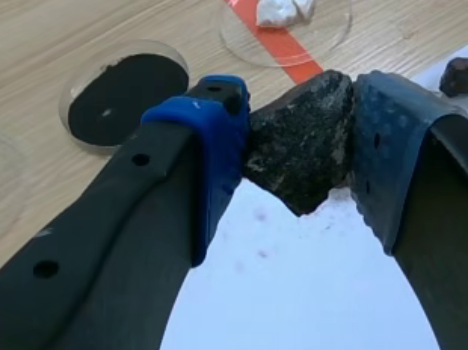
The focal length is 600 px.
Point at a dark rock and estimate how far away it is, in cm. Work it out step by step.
Position in the image: (296, 141)
Edges: (249, 134), (351, 147)
Apparent size = √((351 - 249)² + (147 - 134)²) = 103 px
Actual size ≈ 2.3 cm
Distance = focal length × actual size / apparent size = 600 × 2.3 / 103 = 13.4 cm
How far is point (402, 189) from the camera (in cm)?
11.4
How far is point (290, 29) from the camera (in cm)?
40.7
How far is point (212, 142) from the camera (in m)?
0.115
